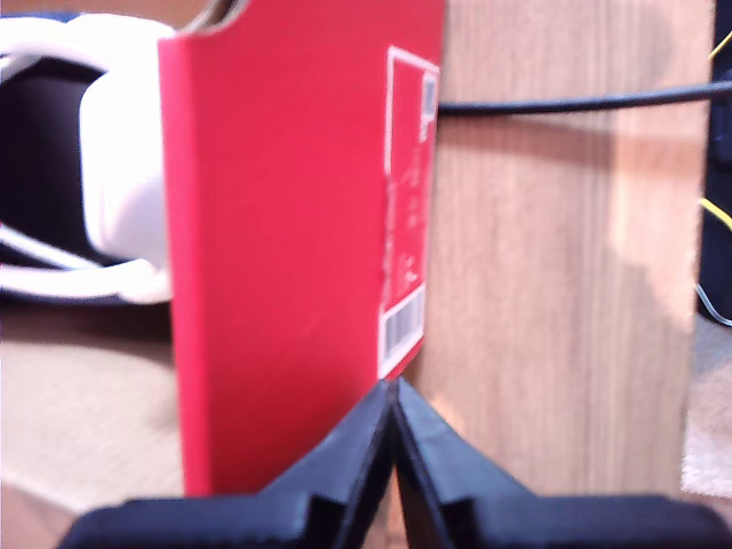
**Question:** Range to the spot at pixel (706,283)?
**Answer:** The depth is 898 mm.

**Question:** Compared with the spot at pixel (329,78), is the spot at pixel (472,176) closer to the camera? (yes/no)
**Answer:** no

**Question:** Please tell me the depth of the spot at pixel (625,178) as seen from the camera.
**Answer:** Roughly 153 mm from the viewpoint.

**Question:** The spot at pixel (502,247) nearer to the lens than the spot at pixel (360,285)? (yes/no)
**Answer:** no

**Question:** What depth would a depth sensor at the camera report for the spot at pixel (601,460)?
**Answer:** That's 172 mm.

